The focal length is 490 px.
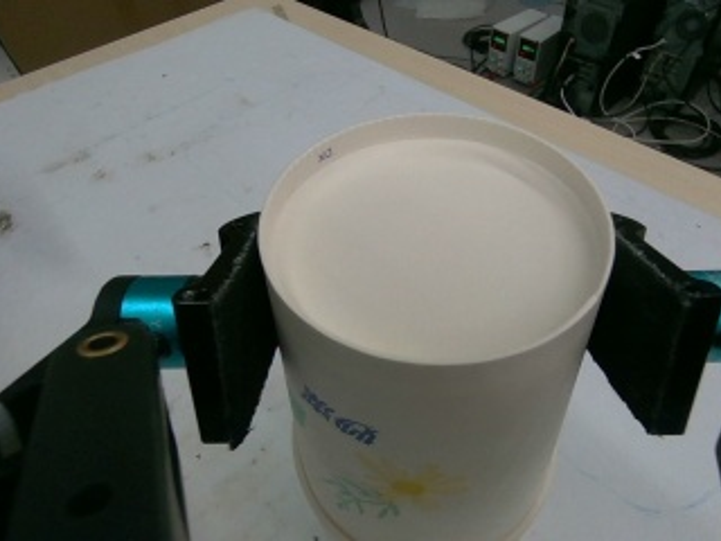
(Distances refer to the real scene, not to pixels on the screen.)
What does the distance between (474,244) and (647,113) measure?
1712mm

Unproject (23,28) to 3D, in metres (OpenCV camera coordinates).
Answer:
(-1.045, -0.754, 1.573)

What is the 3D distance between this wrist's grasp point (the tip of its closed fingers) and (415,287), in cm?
3.3

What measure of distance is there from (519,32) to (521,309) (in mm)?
1701

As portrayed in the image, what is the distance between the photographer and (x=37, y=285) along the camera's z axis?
314mm

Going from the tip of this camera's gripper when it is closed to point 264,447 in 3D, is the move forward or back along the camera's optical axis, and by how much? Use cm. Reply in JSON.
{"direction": "forward", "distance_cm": 12.3}

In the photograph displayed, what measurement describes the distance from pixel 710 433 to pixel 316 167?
0.763ft

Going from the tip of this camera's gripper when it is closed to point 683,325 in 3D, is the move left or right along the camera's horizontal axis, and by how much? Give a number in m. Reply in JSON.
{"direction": "right", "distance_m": 0.033}

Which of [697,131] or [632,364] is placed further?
[697,131]

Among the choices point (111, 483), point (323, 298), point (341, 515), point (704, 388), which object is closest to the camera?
point (111, 483)

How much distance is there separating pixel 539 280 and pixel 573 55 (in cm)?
159.1

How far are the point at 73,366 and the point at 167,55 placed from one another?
0.53 m

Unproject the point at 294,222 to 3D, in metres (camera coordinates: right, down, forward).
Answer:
(-0.012, -0.009, 0.091)

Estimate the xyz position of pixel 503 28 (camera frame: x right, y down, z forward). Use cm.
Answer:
(46.7, -78.8, 156.0)

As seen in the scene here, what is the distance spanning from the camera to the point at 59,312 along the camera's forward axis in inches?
11.78

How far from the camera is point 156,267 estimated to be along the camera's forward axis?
0.32 metres

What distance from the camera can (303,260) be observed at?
0.09m

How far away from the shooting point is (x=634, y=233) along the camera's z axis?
0.09 meters

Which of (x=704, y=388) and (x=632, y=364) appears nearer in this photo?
(x=632, y=364)

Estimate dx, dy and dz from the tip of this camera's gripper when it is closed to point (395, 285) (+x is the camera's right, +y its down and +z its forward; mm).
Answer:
(-9, -4, -31)

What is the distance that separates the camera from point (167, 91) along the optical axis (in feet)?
1.51

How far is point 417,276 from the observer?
0.08 metres

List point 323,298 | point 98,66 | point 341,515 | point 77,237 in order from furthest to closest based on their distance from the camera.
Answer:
1. point 98,66
2. point 77,237
3. point 341,515
4. point 323,298

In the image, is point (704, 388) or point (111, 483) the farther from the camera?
point (704, 388)

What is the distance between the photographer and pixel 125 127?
42.6cm

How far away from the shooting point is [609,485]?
0.21m

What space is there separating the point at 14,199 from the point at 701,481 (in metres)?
0.46
